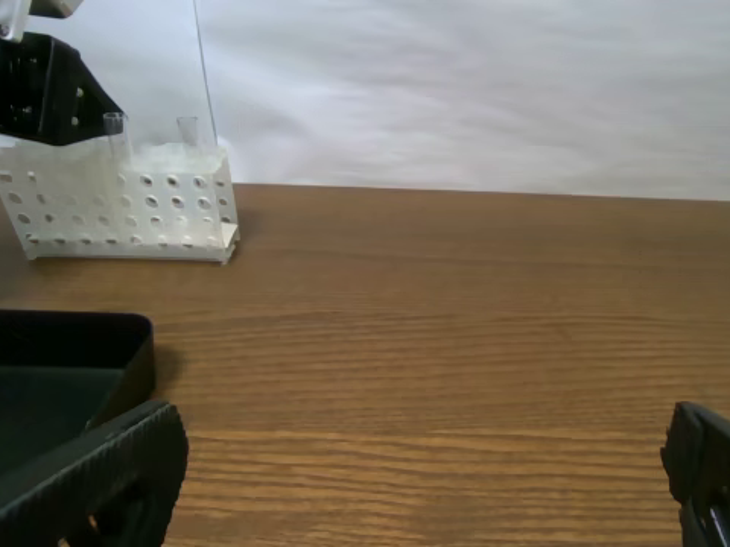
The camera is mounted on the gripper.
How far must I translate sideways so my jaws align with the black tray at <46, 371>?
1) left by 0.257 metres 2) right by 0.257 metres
1)
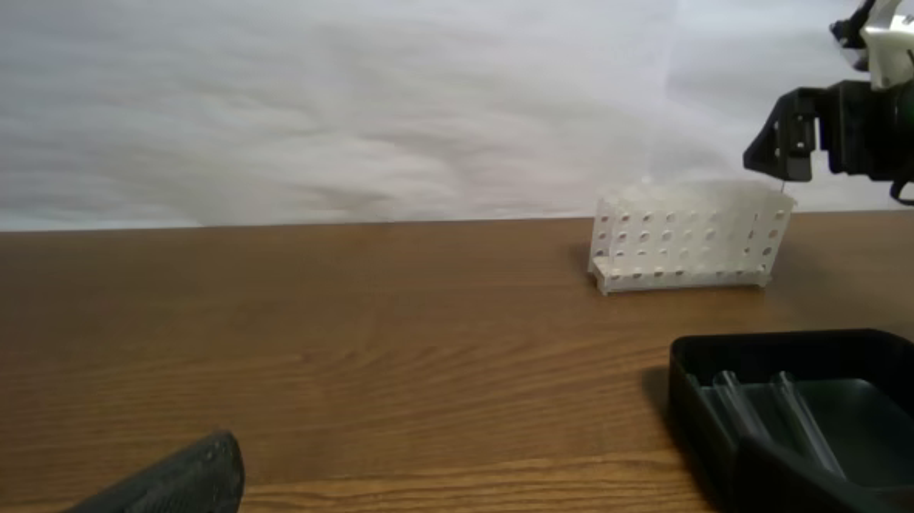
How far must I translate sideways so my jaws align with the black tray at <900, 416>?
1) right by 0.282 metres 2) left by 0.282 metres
1)
